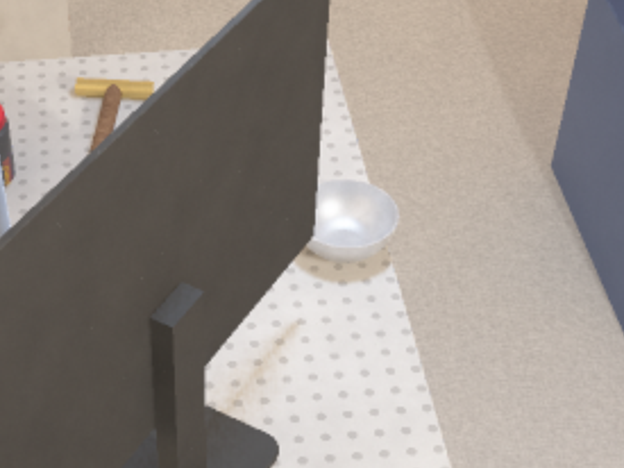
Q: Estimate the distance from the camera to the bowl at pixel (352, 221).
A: around 1.77 m
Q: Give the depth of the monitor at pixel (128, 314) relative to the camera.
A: around 1.20 m
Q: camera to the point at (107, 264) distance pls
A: around 1.13 m
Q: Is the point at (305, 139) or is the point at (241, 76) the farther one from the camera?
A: the point at (305, 139)
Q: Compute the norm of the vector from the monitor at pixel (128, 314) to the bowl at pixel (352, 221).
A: around 0.61 m
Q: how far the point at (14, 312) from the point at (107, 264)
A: around 0.13 m
